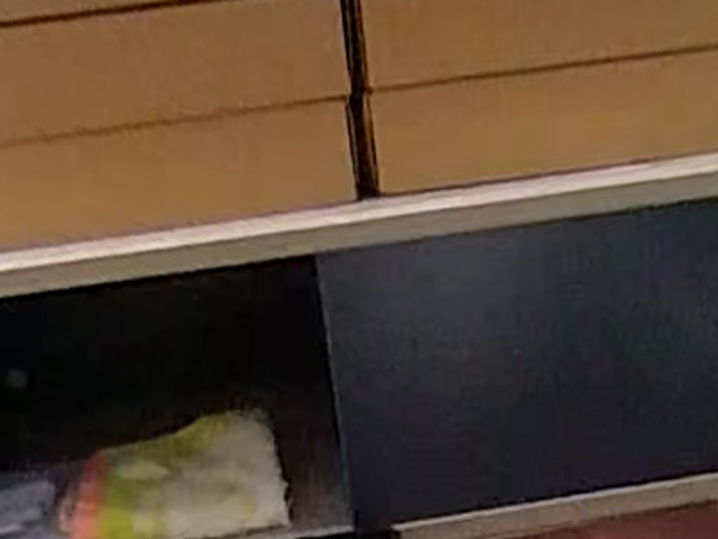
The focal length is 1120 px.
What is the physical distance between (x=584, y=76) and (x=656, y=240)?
11.4 cm

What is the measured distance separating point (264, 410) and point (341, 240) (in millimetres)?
181

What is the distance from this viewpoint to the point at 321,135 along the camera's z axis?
2.442ft

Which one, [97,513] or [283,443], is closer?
[97,513]

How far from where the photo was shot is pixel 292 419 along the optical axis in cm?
76.2

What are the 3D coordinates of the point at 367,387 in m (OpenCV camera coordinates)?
(0.006, 0.077, 0.723)

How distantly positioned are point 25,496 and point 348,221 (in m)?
0.308

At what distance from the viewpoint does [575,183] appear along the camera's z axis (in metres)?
0.645

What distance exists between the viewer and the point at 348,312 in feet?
2.179

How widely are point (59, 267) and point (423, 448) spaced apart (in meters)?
0.286

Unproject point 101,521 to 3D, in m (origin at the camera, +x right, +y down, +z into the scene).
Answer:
(-0.159, 0.156, 0.690)

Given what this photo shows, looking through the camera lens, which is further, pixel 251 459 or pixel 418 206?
pixel 251 459

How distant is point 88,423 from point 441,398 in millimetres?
250

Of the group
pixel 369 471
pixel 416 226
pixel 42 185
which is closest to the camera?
pixel 416 226

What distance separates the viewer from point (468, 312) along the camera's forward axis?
0.678 meters

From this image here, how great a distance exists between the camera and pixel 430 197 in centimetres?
62.8

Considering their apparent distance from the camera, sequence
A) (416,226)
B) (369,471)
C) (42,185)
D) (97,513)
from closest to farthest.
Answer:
1. (416,226)
2. (97,513)
3. (369,471)
4. (42,185)

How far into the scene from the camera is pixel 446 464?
77.9cm

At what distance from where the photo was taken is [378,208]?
2.071 feet

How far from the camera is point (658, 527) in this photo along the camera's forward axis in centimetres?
65.7

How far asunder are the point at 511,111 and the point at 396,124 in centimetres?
7.3

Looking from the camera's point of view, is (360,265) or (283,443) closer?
(360,265)

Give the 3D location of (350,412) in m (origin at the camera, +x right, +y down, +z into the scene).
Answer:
(-0.006, 0.094, 0.734)
